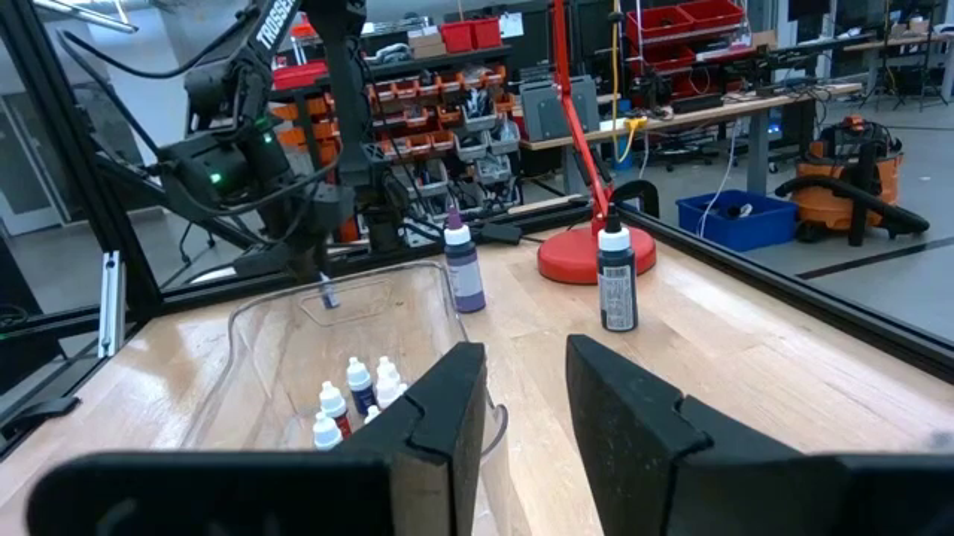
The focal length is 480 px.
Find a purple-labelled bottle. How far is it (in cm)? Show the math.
Position in the image: (458, 246)
Opposite edges: (453, 206), (471, 311)
Apparent size = sqrt((471 - 453)^2 + (311 - 206)^2) = 107 px
True size: about 12.1 cm
Depth = focal length * true size / apparent size = 480 * 12.1 / 107 = 54.3 cm
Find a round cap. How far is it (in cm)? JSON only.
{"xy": [325, 431], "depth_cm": 32.6}
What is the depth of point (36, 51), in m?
0.588
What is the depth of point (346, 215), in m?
0.555
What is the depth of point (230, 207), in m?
0.485
